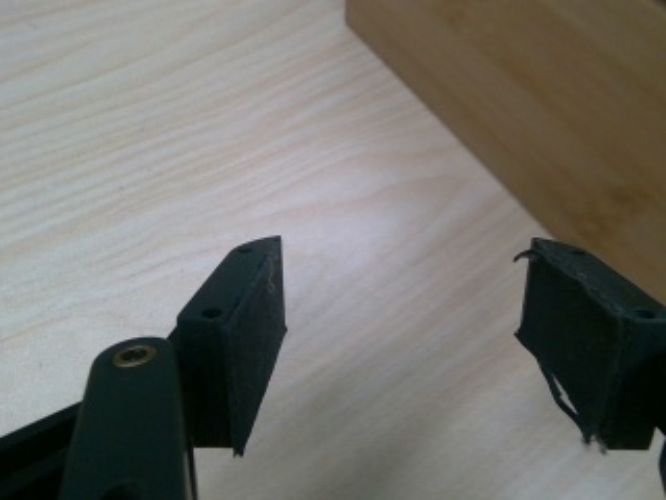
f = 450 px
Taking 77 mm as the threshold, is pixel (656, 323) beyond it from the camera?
nope

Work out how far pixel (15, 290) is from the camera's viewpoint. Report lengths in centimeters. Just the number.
13.8

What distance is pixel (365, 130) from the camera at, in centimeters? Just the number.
17.0

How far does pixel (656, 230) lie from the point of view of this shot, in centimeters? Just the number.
11.0

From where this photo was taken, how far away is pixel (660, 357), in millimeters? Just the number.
63

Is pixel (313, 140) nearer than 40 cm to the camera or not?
yep

